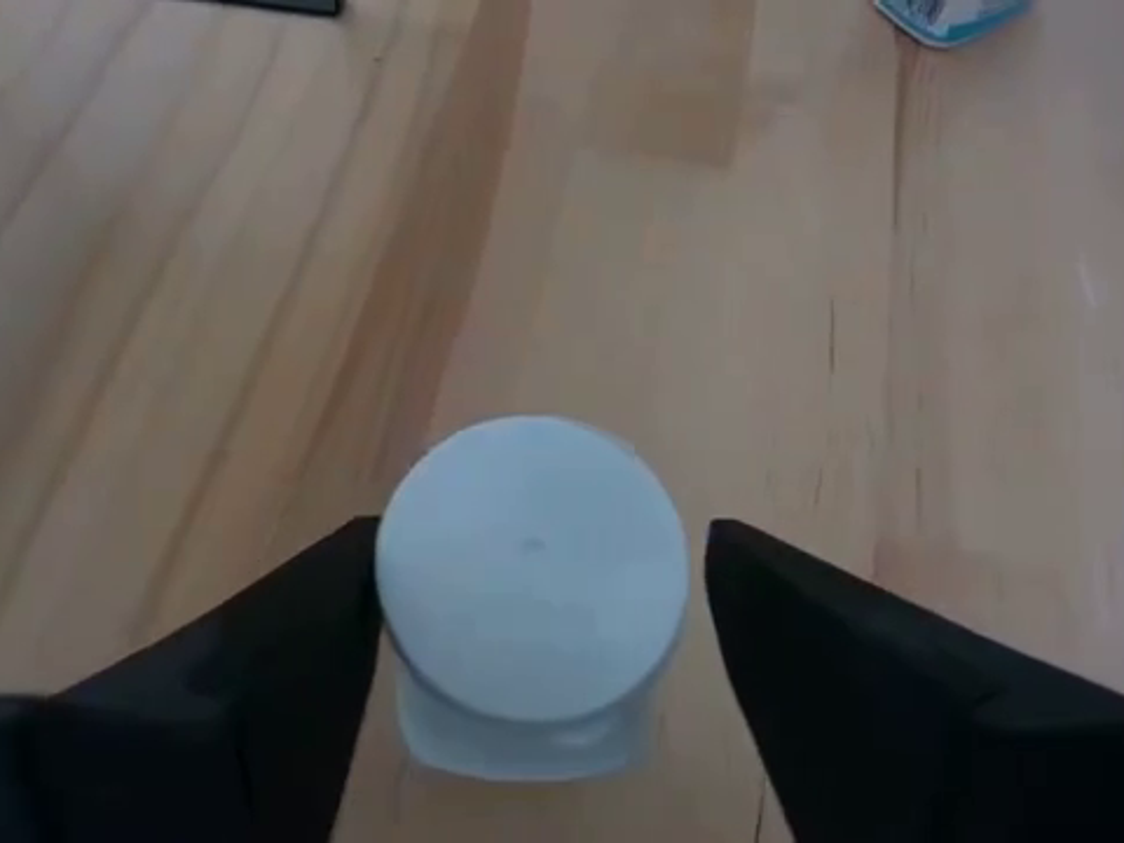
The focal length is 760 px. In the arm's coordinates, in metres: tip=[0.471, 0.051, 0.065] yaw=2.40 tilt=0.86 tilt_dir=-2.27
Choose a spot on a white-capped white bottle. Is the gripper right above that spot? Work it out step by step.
White-capped white bottle: at (532, 574)
Going straight down, the gripper lands at: (560, 561)
Gap right in the image: about -0.004 m
Gap up in the image: about -0.009 m
Image right, in the arm's axes = (cos(yaw), sin(yaw)) = (cos(2.40), sin(2.40)) = (-0.737, 0.675)
Image up, in the arm's axes = (-sin(yaw), cos(yaw)) = (-0.675, -0.737)
Move = gap right * image right + gap up * image up = -0.004 * (-0.737, 0.675) + (-0.009) * (-0.675, -0.737) = (0.009, 0.004) m
Goal = tip + move = (0.471, 0.051) + (0.009, 0.004) = (0.480, 0.055) m
Length of the move = sqrt(0.009^2 + 0.004^2) = 0.010 m
Lined up (within 0.02 m)? 0.010 < 0.02, so yes
